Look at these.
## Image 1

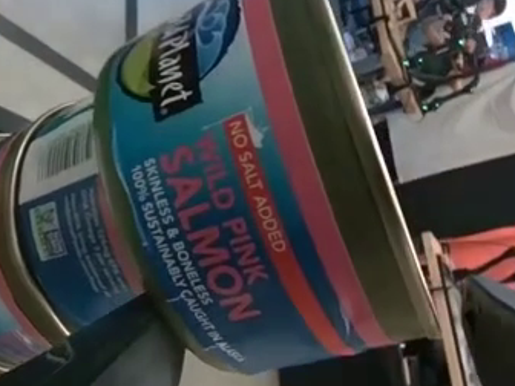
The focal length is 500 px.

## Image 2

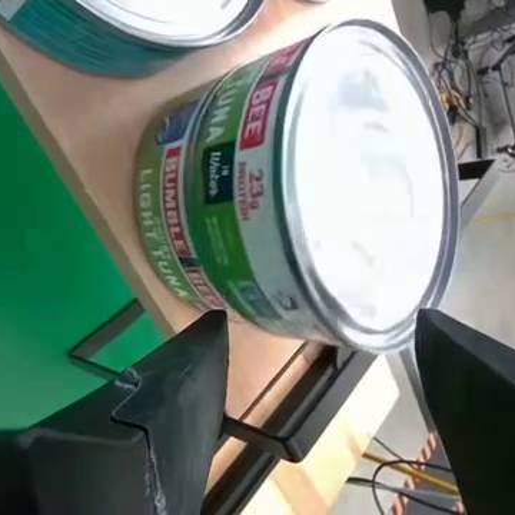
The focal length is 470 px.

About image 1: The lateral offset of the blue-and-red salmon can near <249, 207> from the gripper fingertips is 1.8 centimeters to the left.
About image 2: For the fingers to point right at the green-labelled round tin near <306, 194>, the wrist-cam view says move up.
